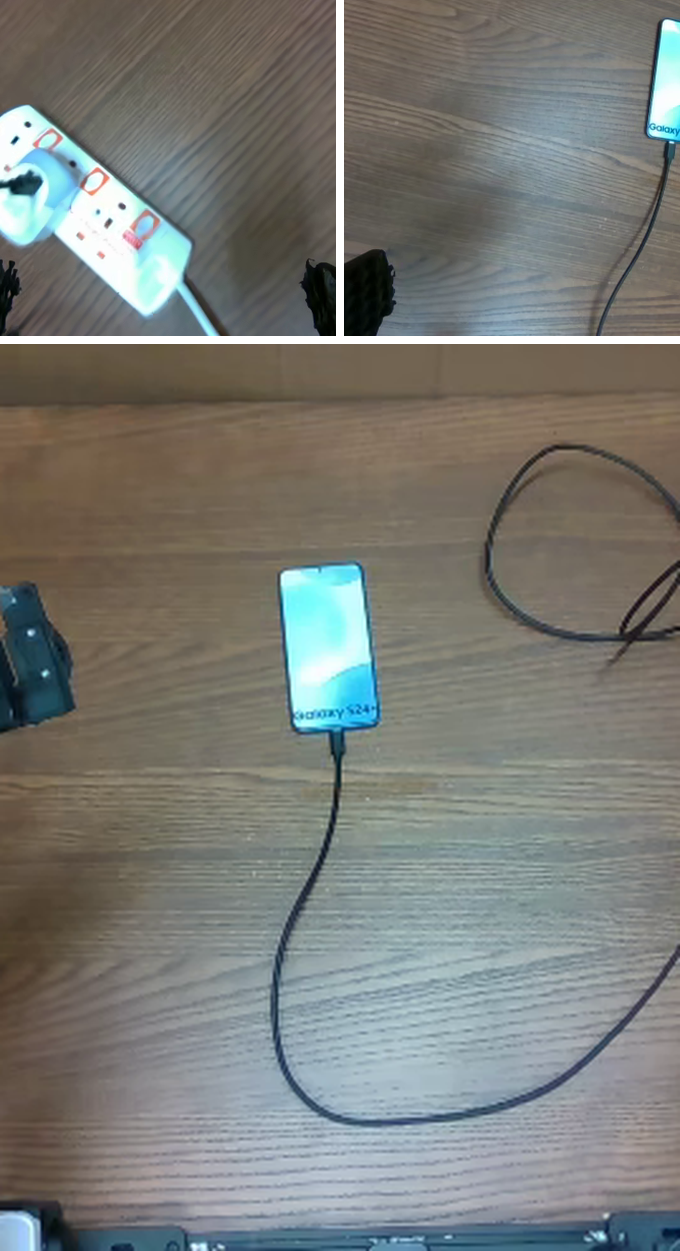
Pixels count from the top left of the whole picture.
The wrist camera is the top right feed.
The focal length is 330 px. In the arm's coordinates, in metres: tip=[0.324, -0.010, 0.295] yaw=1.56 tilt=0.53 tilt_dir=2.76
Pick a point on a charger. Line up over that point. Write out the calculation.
Charger: pixel (658, 208)
Going straight down, the gripper lands at: (496, 190)
Error right in the image ≈ 0.205 m
Error up in the image ≈ -0.025 m
Image right, in the arm's axes = (cos(yaw), sin(yaw)) = (cos(1.56), sin(1.56)) = (0.011, 1.000)
Image up, in the arm's axes = (-sin(yaw), cos(yaw)) = (-1.000, 0.011)
Move = error right · image right + error up · image up = 0.205 · (0.011, 1.000) + (-0.025) · (-1.000, 0.011) = (0.027, 0.205) m
New position = tip + move = (0.324, -0.010) + (0.027, 0.205) = (0.351, 0.195) m
Length of the move = √(0.027² + 0.205²) = 0.207 m
Lined up to begin with (within 0.02 m)? 0.207 ≥ 0.02, so no
